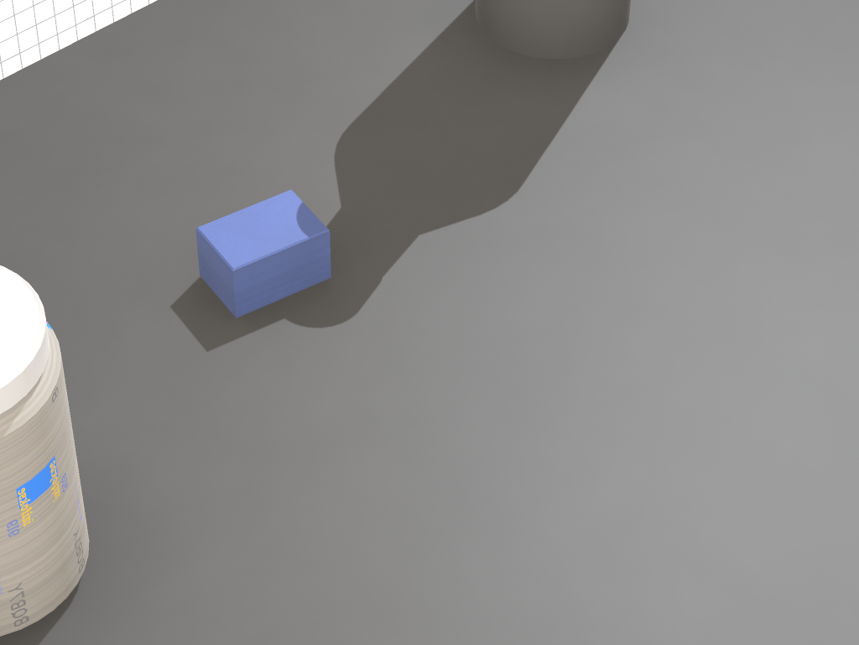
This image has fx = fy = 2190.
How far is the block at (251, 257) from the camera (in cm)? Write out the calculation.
Physical size ~ 5.7 cm
Edge pixels: (203, 278), (325, 226)
Size in pixels = sqrt((325 - 203)**2 + (278 - 226)**2) = 133 px
Depth = focal length * physical size / size in pixels = 2190 * 5.7 / 133 = 93.9 cm
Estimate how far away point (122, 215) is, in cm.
96.8
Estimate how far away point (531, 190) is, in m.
0.983
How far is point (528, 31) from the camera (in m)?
1.044
